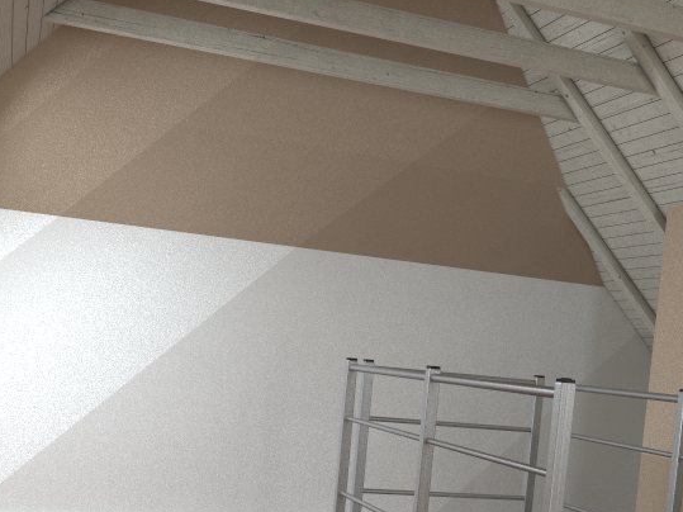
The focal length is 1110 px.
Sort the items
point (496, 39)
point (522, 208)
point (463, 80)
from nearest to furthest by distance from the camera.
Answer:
point (496, 39)
point (463, 80)
point (522, 208)

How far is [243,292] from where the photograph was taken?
5.07m

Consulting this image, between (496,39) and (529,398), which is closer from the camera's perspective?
(496,39)

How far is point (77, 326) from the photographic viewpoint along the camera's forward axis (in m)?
4.87

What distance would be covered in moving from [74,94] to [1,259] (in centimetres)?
75

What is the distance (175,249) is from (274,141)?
0.64 meters

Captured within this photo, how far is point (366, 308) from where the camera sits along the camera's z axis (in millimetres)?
5223

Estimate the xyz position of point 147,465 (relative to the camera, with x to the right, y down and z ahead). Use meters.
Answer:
(-0.85, 0.91, 4.91)

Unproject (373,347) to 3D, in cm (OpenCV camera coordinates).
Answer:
(15, 43, 522)

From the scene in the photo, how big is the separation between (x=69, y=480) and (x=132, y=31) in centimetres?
189

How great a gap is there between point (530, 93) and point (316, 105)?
880mm

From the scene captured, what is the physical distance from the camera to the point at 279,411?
16.7ft

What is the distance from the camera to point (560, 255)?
17.8 feet

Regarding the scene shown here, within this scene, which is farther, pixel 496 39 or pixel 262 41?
pixel 262 41

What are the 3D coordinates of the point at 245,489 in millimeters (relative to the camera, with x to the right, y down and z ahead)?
(-441, 1051, 5017)

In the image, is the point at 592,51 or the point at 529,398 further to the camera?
the point at 529,398

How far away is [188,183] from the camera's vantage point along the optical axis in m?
4.90

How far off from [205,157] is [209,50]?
26.2 inches

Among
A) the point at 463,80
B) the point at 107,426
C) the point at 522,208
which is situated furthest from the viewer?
the point at 522,208

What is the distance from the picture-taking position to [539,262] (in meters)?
5.42

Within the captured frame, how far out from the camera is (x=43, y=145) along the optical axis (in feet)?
15.4

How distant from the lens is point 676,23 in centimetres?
342

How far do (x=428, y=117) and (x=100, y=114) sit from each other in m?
1.33
